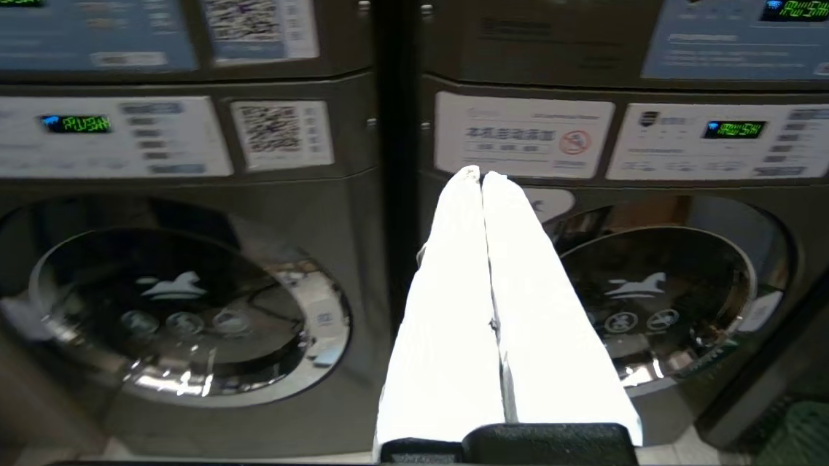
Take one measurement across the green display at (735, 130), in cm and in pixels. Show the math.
Physical size ≈ 6.9 cm
Edge pixels: (706, 130), (763, 130)
Size in the image = 763 - 706 = 57 px
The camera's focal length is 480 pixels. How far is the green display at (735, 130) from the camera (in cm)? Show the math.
Depth = focal length * physical size / size in the image = 480 * 6.9 / 57 = 58.1 cm
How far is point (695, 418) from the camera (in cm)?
114.4
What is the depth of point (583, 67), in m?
0.494
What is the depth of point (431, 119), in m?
0.562
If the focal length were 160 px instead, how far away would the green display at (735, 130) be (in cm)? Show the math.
Depth = focal length * physical size / size in the image = 160 * 6.9 / 57 = 19.4 cm
